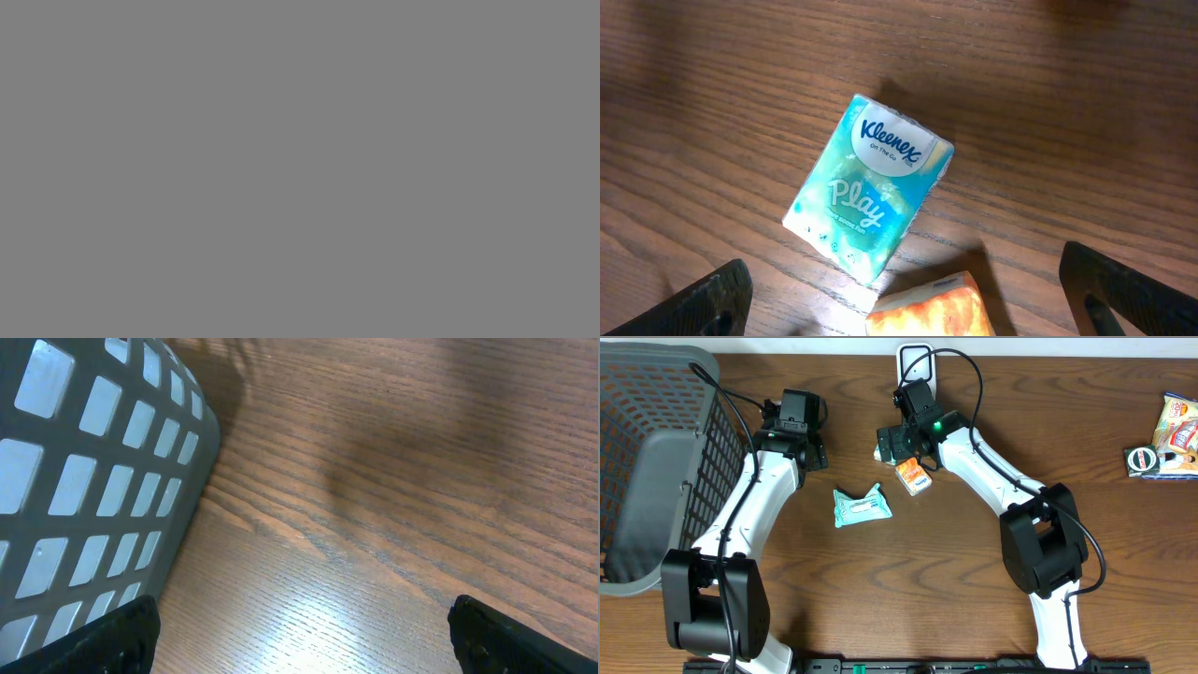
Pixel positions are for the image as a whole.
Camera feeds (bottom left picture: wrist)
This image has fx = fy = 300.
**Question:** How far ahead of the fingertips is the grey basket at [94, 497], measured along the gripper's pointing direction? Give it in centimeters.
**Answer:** 4.5

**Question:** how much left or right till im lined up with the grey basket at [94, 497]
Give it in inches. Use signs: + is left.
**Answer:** 3.4

